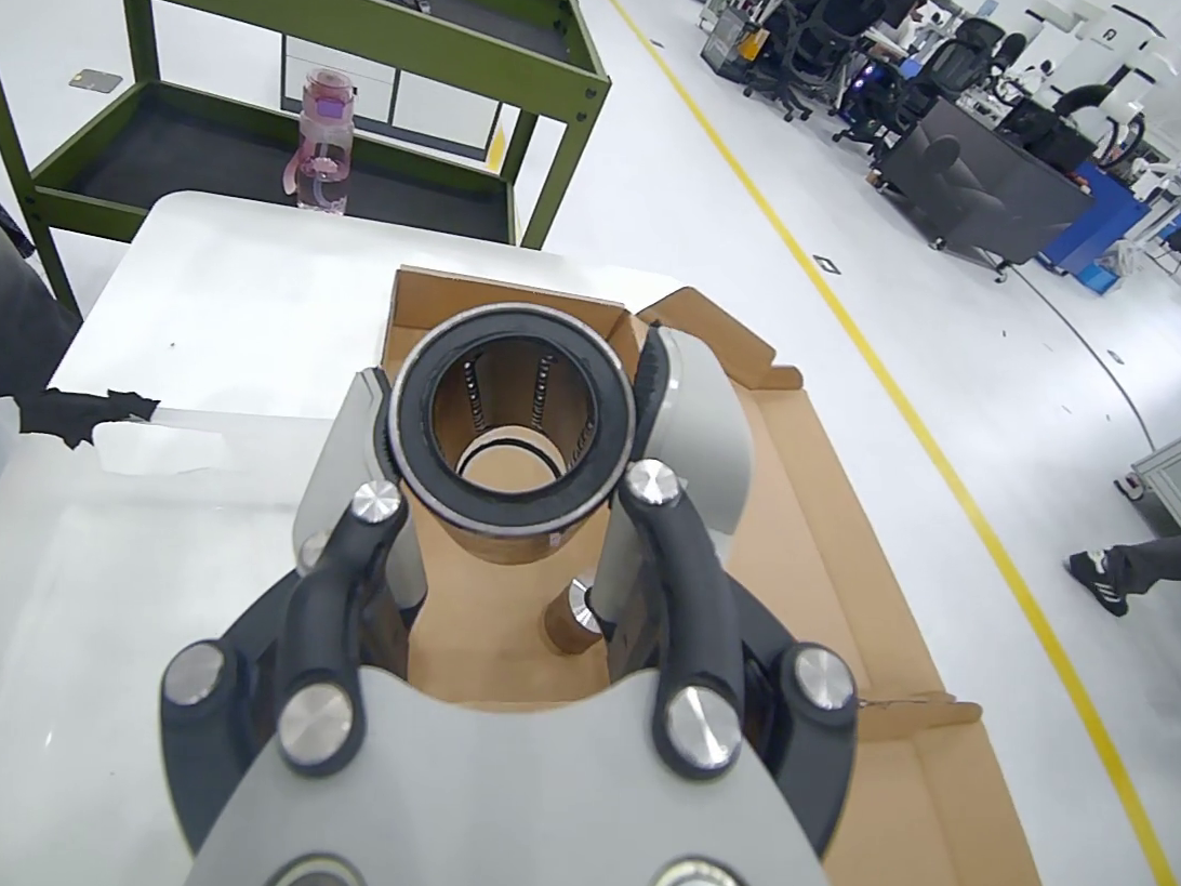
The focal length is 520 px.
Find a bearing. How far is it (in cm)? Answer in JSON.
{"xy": [514, 321], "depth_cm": 11.4}
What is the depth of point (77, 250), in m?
1.13
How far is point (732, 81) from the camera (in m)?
3.82
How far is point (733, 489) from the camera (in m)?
0.10
